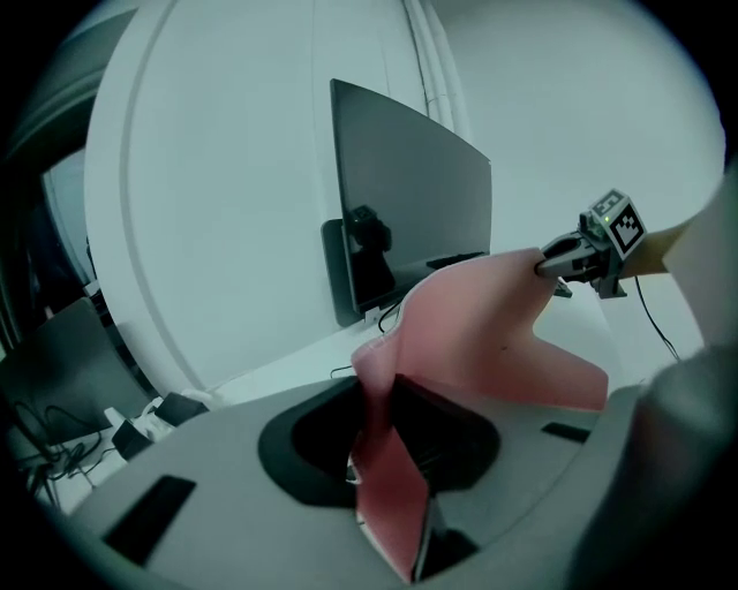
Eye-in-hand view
Seen from the camera, the spot at 317,232 lies at a depth of 0.325 metres.
Seen from the camera, the spot at 276,202 lies at a depth of 0.278 metres.
Seen from the camera, the spot at 302,282 lies at a depth of 0.338 metres.
Seen from the camera, the spot at 346,233 lies at a depth of 0.237 metres.
Seen from the camera, the spot at 218,281 lies at a depth of 0.256 metres.
Seen from the camera, the spot at 411,167 lies at a depth of 0.271 metres.
Measured from the camera, the spot at 348,220 is 0.232 metres away.
Straight-line distance, the spot at 411,167 to the spot at 302,282: 0.303 metres.
